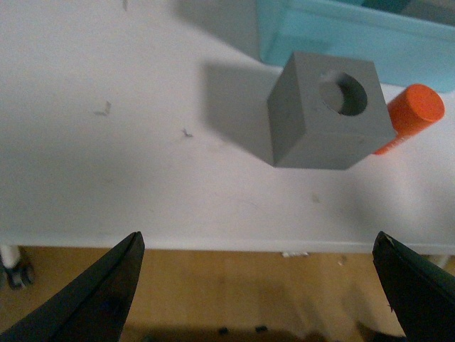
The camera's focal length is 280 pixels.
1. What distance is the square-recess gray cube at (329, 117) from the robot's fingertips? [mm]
I'd put it at 180 mm.
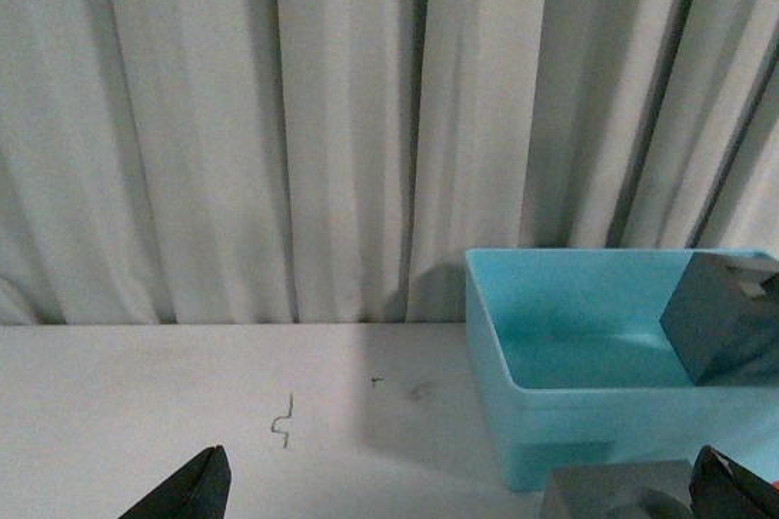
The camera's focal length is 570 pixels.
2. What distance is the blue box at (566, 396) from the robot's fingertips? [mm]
I'd put it at 294 mm.
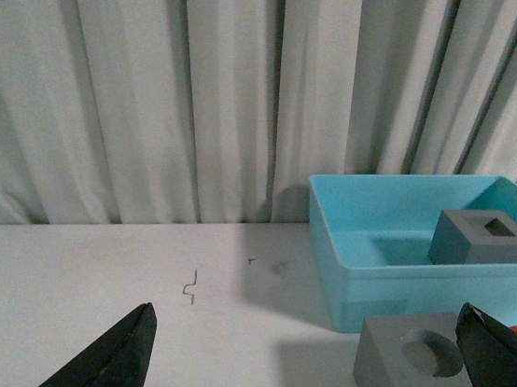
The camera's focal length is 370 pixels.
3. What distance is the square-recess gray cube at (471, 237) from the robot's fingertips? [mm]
I'd put it at 432 mm.
